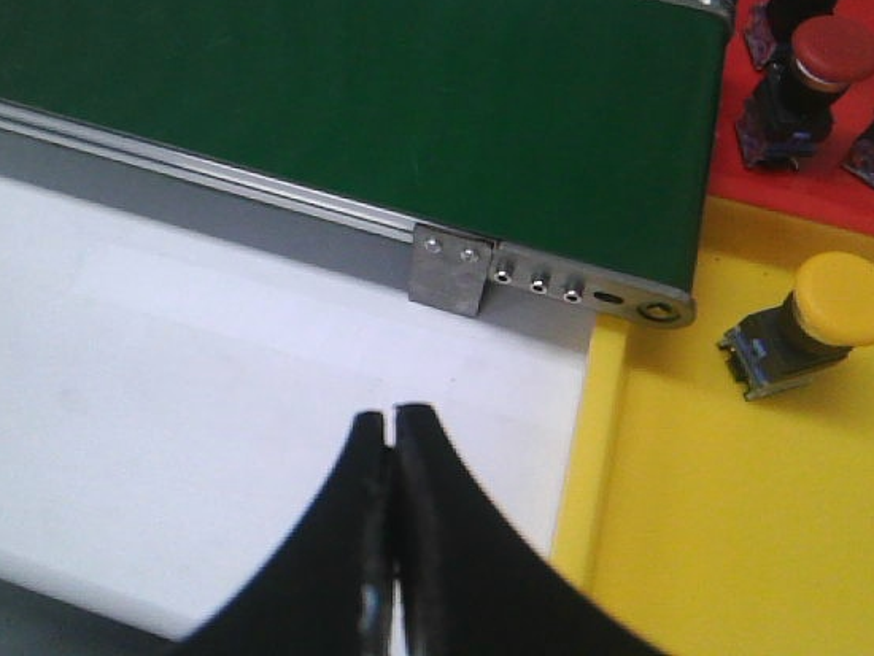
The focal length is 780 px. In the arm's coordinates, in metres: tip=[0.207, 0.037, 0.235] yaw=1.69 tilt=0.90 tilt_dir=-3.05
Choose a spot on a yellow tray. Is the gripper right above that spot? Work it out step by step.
Yellow tray: at (730, 524)
Spot straight below the gripper: (386, 632)
Offset right in the image ≈ 0.142 m
Offset up in the image ≈ 0.039 m
Image right, in the arm's axes = (cos(yaw), sin(yaw)) = (cos(1.69), sin(1.69)) = (-0.119, 0.993)
Image up, in the arm's axes = (-sin(yaw), cos(yaw)) = (-0.993, -0.119)
Move = offset right · image right + offset up · image up = 0.142 · (-0.119, 0.993) + 0.039 · (-0.993, -0.119) = (-0.056, 0.136) m
New position = tip + move = (0.207, 0.037) + (-0.056, 0.136) = (0.151, 0.173) m
Distance to move = √((-0.056)² + 0.136²) = 0.147 m
Lined up (within 0.02 m)? 0.147 ≥ 0.02, so no
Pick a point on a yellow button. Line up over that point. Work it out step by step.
Yellow button: at (846, 299)
Spot straight below the gripper: (386, 632)
Offset right in the image ≈ 0.169 m
Offset up in the image ≈ 0.103 m
Image right, in the arm's axes = (cos(yaw), sin(yaw)) = (cos(1.69), sin(1.69)) = (-0.119, 0.993)
Image up, in the arm's axes = (-sin(yaw), cos(yaw)) = (-0.993, -0.119)
Move = offset right · image right + offset up · image up = 0.169 · (-0.119, 0.993) + 0.103 · (-0.993, -0.119) = (-0.122, 0.156) m
New position = tip + move = (0.207, 0.037) + (-0.122, 0.156) = (0.085, 0.193) m
Distance to move = √((-0.122)² + 0.156²) = 0.198 m
Lined up already (within 0.02 m)? 0.198 ≥ 0.02, so no
